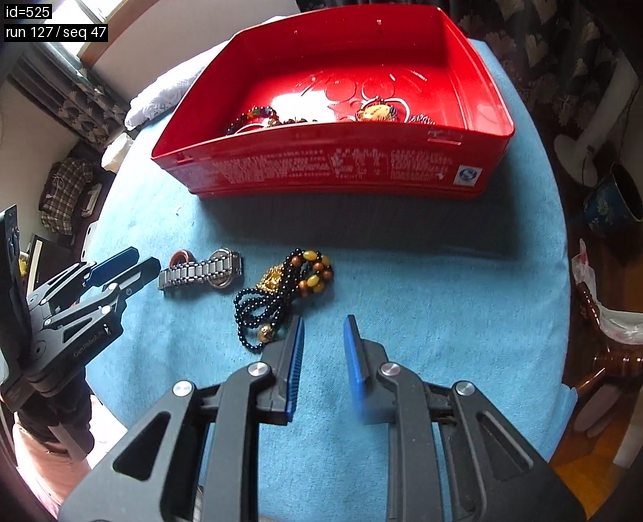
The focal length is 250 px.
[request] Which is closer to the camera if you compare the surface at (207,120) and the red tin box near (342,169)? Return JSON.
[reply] {"value": "red tin box near (342,169)"}
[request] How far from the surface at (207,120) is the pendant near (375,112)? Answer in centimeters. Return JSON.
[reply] {"value_cm": 16.4}
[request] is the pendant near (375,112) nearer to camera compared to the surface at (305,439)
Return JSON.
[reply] {"value": false}
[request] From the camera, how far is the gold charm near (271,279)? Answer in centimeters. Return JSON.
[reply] {"value_cm": 16.2}
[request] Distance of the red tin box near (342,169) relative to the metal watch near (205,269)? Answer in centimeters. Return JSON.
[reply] {"value_cm": 12.2}
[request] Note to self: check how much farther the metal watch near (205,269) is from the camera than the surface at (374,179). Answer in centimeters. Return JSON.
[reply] {"value_cm": 2.6}
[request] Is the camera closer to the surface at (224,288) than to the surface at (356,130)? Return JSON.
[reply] {"value": false}
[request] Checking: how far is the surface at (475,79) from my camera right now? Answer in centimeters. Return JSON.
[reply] {"value_cm": 12.0}
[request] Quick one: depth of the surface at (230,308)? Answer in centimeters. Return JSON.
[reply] {"value_cm": 16.9}
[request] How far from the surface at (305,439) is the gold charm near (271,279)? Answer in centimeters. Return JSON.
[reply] {"value_cm": 11.1}
